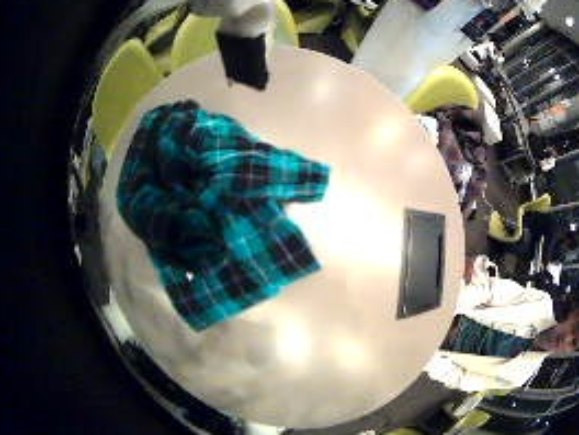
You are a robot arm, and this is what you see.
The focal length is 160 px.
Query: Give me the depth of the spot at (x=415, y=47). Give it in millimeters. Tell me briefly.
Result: About 402 mm from the camera.
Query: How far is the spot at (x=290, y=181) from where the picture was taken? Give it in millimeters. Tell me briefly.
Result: About 219 mm.
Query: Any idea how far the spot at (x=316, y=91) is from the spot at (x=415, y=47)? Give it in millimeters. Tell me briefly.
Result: Roughly 888 mm in a straight line.
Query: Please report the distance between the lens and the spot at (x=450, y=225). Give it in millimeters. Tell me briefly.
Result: 268 mm from the camera.
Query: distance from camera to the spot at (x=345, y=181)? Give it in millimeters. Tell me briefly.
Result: I'd estimate 267 mm.
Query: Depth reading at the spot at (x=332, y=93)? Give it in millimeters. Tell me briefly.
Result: Approximately 274 mm.
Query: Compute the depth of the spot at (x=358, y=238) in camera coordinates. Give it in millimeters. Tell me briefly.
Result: Approximately 264 mm.
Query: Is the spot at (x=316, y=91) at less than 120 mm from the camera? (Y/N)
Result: N
